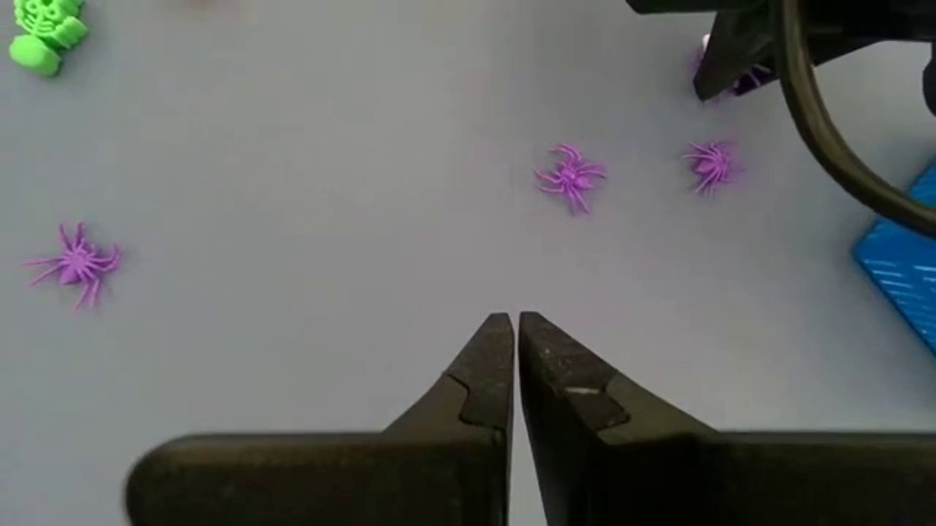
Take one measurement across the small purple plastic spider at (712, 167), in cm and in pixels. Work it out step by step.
Real size: about 2.1 cm
Opposite edges: (704, 143), (719, 185)
Size in the image = sqrt((719 - 704)^2 + (185 - 143)^2) = 45 px
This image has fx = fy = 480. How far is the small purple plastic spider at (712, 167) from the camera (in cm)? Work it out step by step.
Depth = focal length * real size / size in the image = 480 * 2.1 / 45 = 22.4 cm
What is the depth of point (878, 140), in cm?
24.4
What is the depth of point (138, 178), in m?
0.19
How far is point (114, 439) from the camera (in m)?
0.18
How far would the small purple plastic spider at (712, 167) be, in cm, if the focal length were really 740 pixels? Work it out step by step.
Depth = focal length * real size / size in the image = 740 * 2.1 / 45 = 34.5 cm
